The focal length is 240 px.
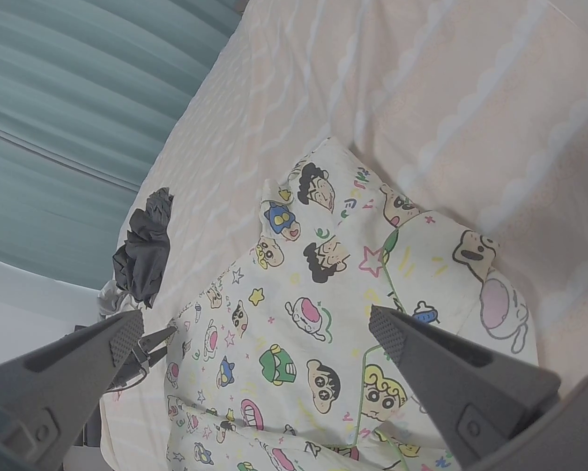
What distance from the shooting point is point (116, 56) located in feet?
2.845

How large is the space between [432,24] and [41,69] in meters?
1.763

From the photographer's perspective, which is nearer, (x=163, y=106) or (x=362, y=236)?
(x=362, y=236)

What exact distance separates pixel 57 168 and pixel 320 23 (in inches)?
74.62

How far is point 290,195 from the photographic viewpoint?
1.023ft

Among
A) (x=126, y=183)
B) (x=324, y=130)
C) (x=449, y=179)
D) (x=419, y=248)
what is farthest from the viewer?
(x=126, y=183)

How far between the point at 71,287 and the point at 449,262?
3052mm

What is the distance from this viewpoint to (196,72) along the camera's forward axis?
1.130 meters

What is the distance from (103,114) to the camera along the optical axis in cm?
106.7

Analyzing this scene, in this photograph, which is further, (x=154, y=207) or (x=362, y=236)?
(x=154, y=207)

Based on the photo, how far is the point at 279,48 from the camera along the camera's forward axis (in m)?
0.366

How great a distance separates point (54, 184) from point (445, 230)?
2127 millimetres

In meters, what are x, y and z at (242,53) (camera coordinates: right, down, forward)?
(-0.143, -0.559, 0.606)

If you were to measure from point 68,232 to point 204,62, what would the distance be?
1806 millimetres

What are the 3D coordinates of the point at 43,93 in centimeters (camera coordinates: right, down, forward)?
(-144.7, -78.2, 78.1)

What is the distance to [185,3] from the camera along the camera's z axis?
833mm

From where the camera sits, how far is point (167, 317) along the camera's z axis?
51.7 cm

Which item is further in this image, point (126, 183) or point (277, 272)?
point (126, 183)

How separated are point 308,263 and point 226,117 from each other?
498mm

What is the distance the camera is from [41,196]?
1.216 meters

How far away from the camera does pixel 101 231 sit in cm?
167.5

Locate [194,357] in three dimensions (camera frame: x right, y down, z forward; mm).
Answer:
(-167, 223, 393)

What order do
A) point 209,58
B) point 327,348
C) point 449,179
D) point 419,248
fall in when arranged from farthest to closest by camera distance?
1. point 209,58
2. point 327,348
3. point 449,179
4. point 419,248
